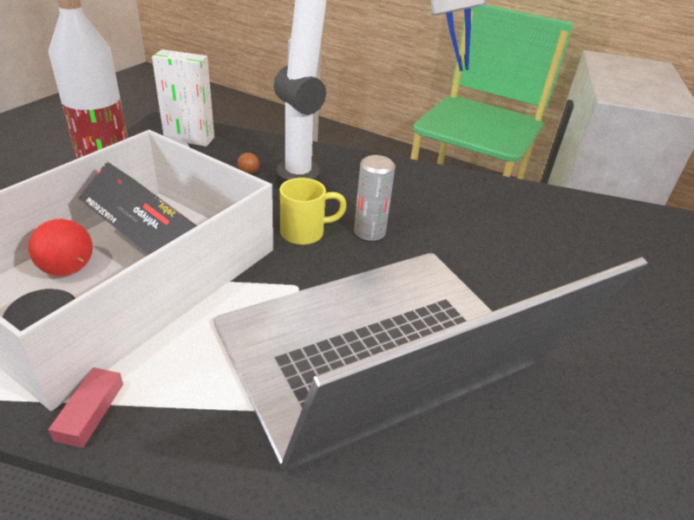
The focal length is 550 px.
Query: What's the depth of the box at (134, 210) in this frame? Answer in centimeters.
Result: 76.8cm from the camera.
Query: The bottle at (86, 81) — depth? Answer in centimeters.
Result: I'd estimate 83.7cm.
Query: Looking at this photo, is the block at (86, 407) or the can at (374, 198) farther from where the picture was taken?
Result: It would be the can.
Query: Can you tell me which is farther away, point (431, 118) or point (16, 234)?
Result: Farther: point (431, 118)
Query: Quick one: depth of point (30, 172)? Answer in centimeters.
Result: That's 257.3cm.
Query: Depth estimate for point (603, 206), please. Answer in centimeters.
Result: Close to 104.6cm.
Query: Say the depth of point (498, 379). Answer in centimeters.
Result: The depth is 69.0cm.
Query: How far is point (520, 274) from where the picture was taken? Answer in centimeters.
Result: 86.7cm.
